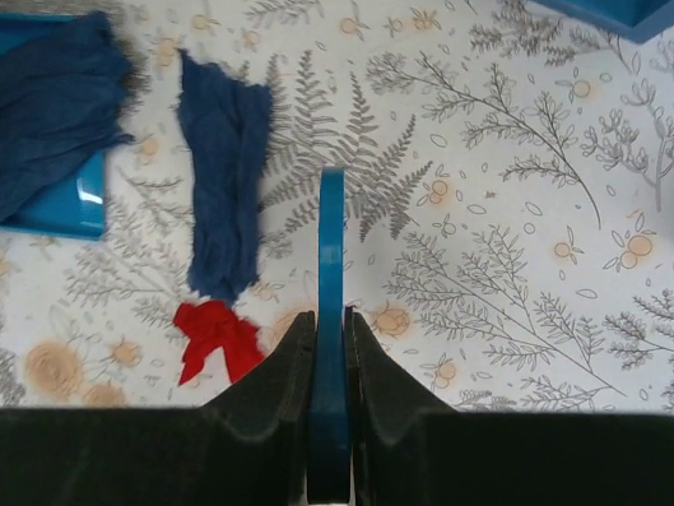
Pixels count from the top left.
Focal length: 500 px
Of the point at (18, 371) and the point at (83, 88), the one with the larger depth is the point at (18, 371).
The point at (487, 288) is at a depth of 29.3 centimeters.
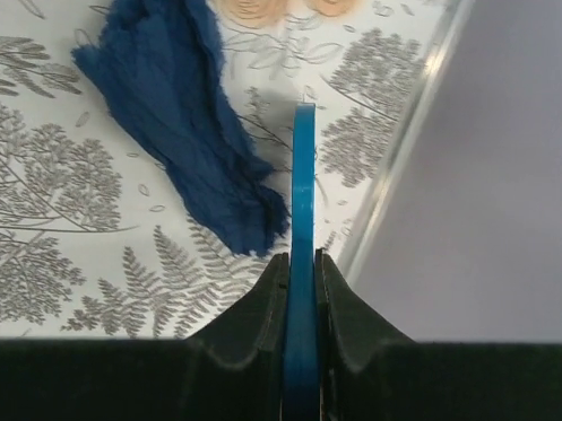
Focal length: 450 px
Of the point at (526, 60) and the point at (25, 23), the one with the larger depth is the point at (526, 60).
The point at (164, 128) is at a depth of 18.8 centimeters.
